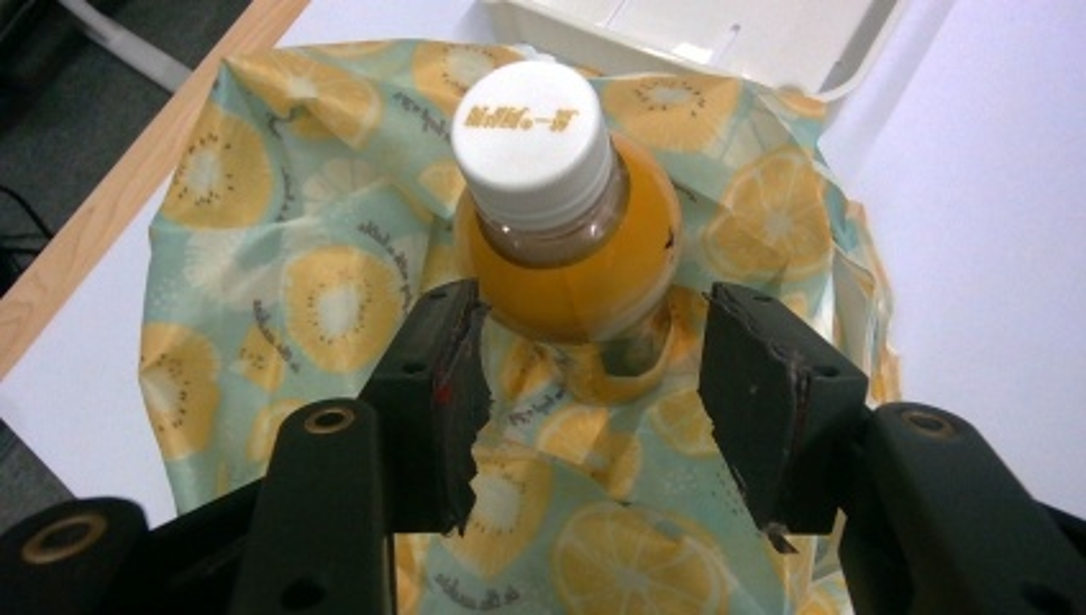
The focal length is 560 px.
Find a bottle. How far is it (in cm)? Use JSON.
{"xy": [567, 211], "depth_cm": 11.1}
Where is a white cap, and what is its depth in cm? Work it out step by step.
Pixel: (534, 152)
Edges: (507, 68), (559, 223)
Apparent span = √((559 − 507)² + (223 − 68)²) = 163 px
True span ≈ 3.2 cm
Distance from the camera = focal length × true span ÷ apparent span = 560 × 3.2 ÷ 163 = 11.0 cm
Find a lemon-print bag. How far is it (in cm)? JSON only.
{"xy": [303, 224], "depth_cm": 20.2}
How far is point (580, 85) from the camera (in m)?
0.104
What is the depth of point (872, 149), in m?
0.263
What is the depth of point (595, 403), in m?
0.247
